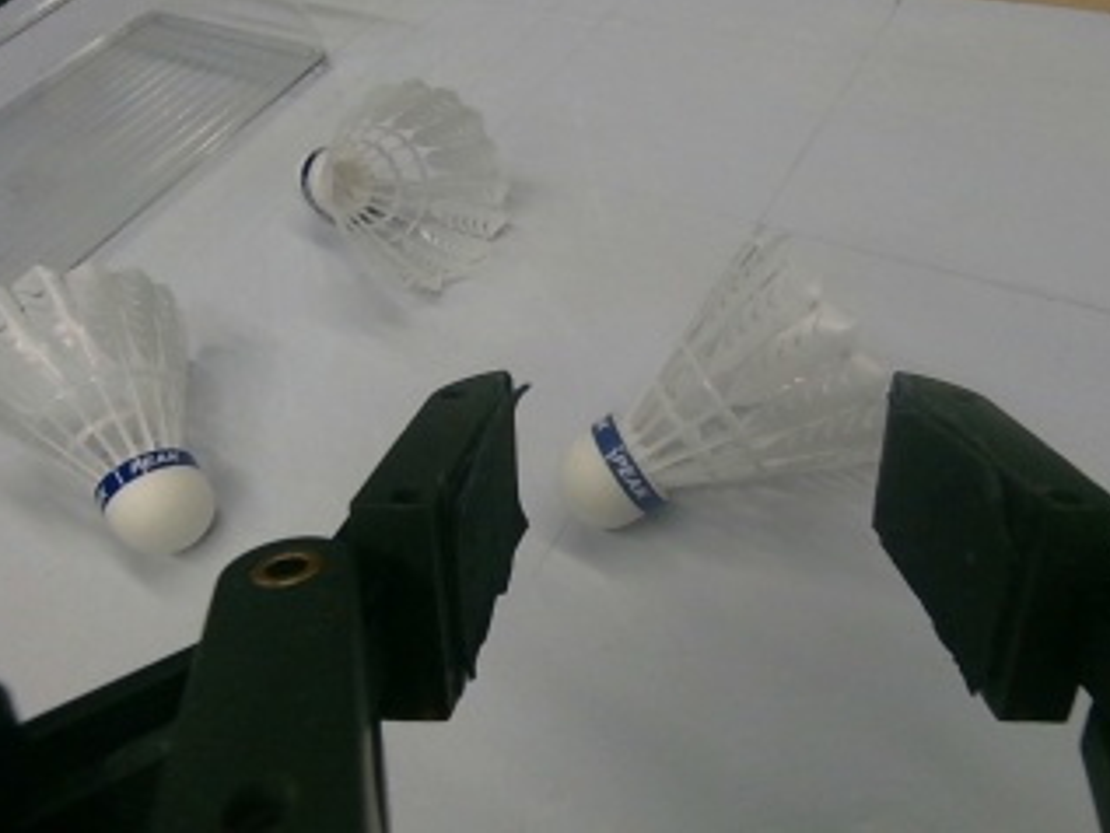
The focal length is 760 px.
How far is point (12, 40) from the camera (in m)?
0.43
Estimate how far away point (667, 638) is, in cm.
17.9
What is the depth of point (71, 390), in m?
0.20
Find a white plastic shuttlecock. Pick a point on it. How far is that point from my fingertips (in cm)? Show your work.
Where the fingertips would meet: pixel (699, 457), depth ≈ 11.2 cm
White plastic shuttlecock: pixel (64, 344), depth ≈ 20.3 cm
Ahead = object depth − fingertip depth = 20.3 − 11.2 = 9.1 cm
Right of the fingertips ≈ -16.3 cm
Down from the fingertips ≈ -2.5 cm
Distance = √(ahead² + right² + down²) = √(9.1² + (-16.3)² + (-2.5)²) = 18.8 cm
